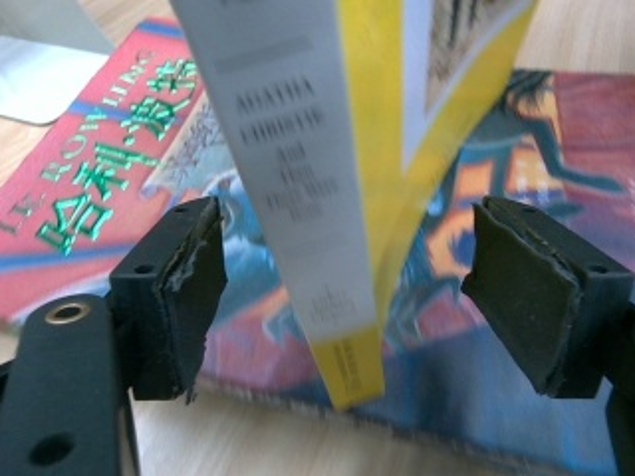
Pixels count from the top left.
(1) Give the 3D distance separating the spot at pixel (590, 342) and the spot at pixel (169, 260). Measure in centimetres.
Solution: 7.3 centimetres
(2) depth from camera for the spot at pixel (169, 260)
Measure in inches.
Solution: 3.0 inches
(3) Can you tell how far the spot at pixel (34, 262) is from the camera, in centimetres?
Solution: 14.5 centimetres
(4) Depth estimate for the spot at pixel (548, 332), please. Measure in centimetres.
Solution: 7.6 centimetres
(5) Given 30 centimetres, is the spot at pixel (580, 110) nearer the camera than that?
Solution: yes
